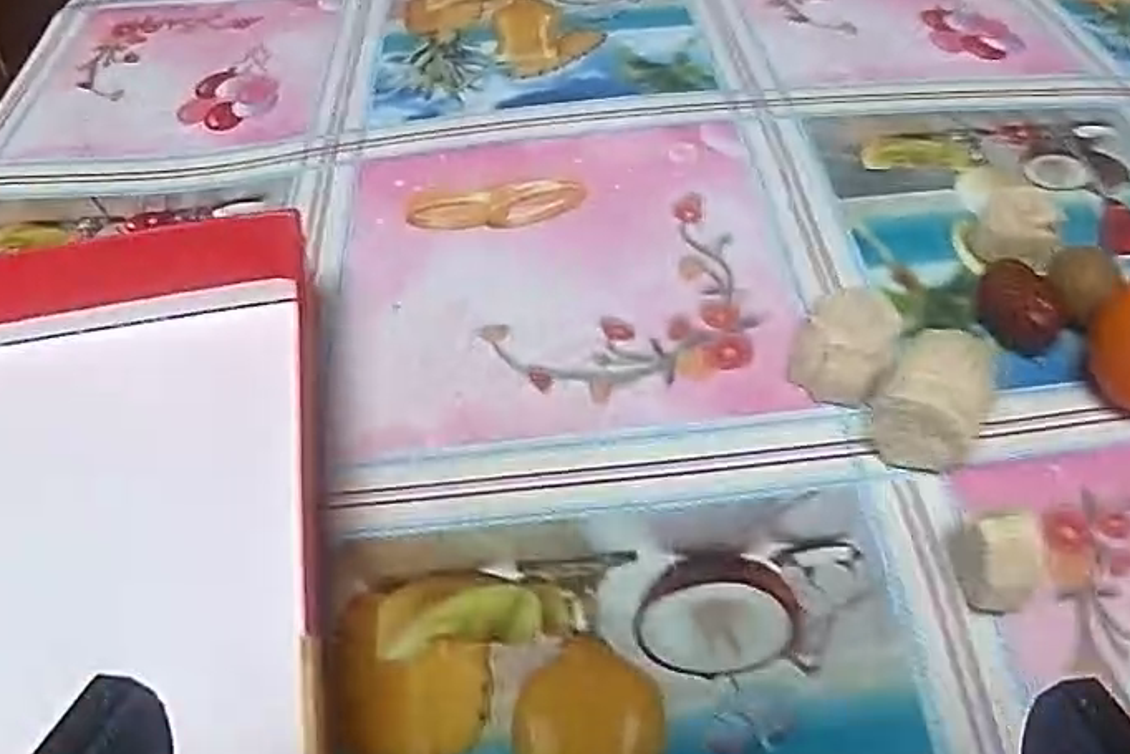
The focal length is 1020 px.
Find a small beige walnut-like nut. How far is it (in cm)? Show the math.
Pixel: (852, 333)
Endpoints: (817, 400), (876, 291)
Apparent span = sqrt((876 - 817)**2 + (400 - 291)**2) = 124 px
True span ~ 3.0 cm
Depth = focal length * true span / apparent span = 1020 * 3.0 / 124 = 24.7 cm
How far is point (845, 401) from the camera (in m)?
0.24
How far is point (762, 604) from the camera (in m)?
0.20
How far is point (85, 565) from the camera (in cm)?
20.4
